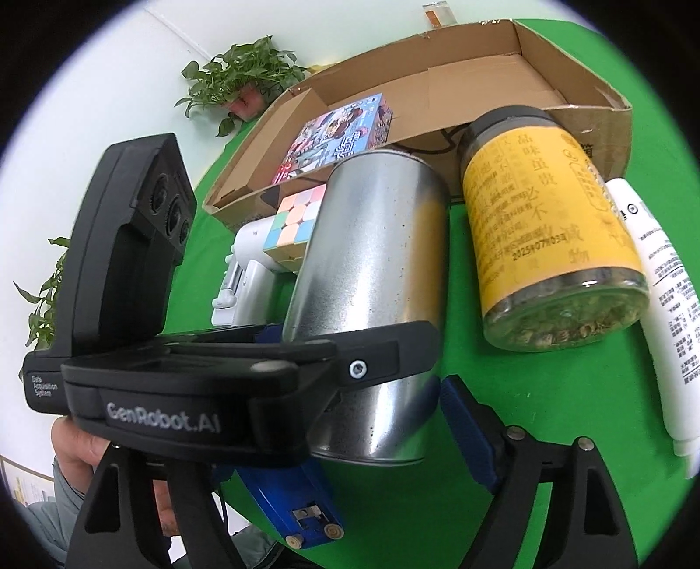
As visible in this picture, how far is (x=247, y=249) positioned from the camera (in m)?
0.207

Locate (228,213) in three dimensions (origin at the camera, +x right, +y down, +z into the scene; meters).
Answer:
(-0.125, -0.086, 0.241)

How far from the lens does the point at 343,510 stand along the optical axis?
13.2 centimetres

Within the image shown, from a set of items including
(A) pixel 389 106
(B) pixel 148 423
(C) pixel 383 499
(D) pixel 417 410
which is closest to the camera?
(B) pixel 148 423

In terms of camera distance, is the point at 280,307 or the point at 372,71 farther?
the point at 372,71

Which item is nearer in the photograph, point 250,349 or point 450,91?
point 250,349

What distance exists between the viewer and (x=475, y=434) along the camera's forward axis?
2.96 inches

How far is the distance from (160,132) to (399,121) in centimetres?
89.5

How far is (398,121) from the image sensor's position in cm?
26.7

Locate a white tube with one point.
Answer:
[665, 301]

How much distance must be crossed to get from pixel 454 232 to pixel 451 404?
0.120 meters

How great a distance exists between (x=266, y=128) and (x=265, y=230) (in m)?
0.246

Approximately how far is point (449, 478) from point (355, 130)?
0.304 meters

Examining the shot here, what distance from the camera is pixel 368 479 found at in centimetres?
13.5

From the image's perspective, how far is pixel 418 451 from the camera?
101mm

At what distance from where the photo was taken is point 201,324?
1.015ft

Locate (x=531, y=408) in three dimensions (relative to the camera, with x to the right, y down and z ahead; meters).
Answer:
(0.093, 0.057, 0.106)

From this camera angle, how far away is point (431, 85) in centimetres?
27.2
